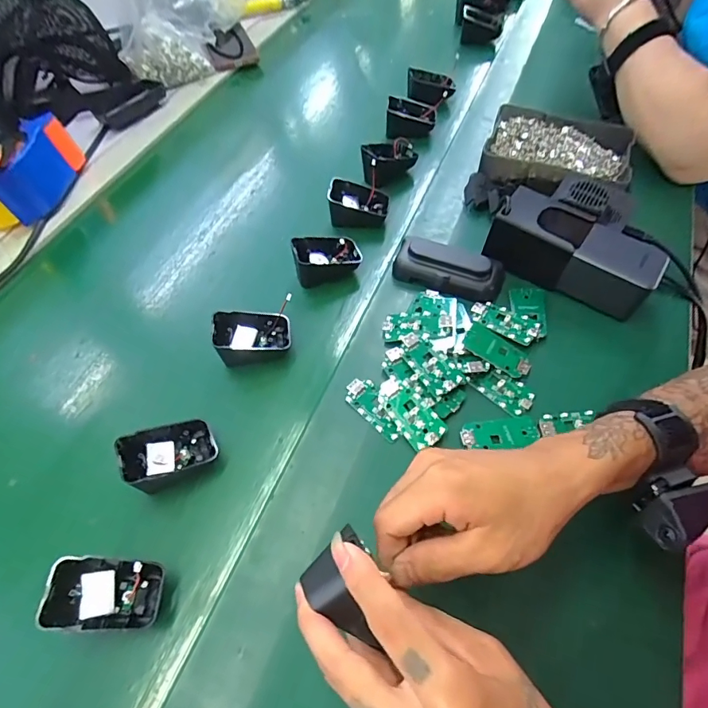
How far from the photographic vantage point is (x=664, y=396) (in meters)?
0.310

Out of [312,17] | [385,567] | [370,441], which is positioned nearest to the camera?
[385,567]

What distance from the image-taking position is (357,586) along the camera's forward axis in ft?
0.676

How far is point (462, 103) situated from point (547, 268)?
37.5 centimetres

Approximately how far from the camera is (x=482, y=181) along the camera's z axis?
524mm

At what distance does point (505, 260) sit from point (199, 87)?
2.022 feet

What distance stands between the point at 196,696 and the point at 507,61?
0.909 metres

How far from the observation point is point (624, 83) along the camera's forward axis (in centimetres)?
57.4

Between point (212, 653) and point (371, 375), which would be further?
point (371, 375)

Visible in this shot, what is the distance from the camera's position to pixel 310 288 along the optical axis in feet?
1.590

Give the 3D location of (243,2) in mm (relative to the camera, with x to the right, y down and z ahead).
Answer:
(-205, -655, 898)

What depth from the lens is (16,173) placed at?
0.547m

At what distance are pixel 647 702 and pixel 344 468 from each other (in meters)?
0.239

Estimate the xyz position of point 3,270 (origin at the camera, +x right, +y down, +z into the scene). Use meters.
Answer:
(-0.403, -0.093, 0.529)

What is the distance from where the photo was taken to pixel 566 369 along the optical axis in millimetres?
416

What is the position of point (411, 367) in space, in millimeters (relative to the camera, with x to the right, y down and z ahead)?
(51, 13, 394)

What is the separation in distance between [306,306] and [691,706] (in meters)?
0.463

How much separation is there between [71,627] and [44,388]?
441 mm

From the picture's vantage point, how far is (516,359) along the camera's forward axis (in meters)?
0.403

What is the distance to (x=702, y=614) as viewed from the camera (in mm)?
354

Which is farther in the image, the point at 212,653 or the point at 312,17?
the point at 312,17

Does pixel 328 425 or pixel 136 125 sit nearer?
pixel 328 425

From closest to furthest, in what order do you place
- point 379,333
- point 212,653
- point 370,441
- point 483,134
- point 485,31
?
point 212,653, point 370,441, point 379,333, point 483,134, point 485,31
